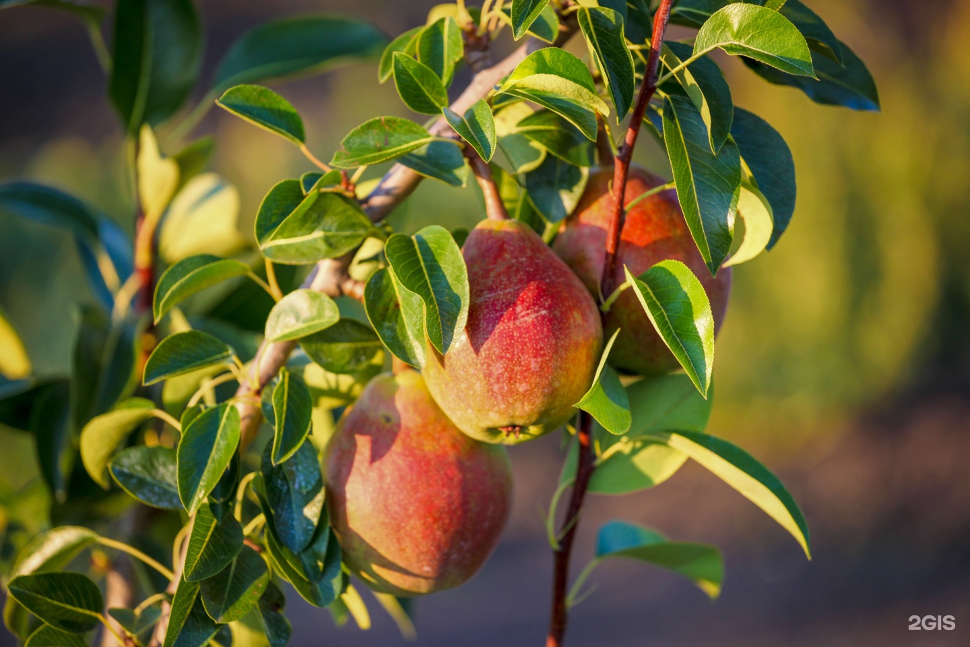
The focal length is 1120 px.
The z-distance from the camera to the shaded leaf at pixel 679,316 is 398 mm.
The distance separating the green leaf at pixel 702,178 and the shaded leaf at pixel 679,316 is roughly 51 mm.
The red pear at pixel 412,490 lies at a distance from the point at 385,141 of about 142 mm.
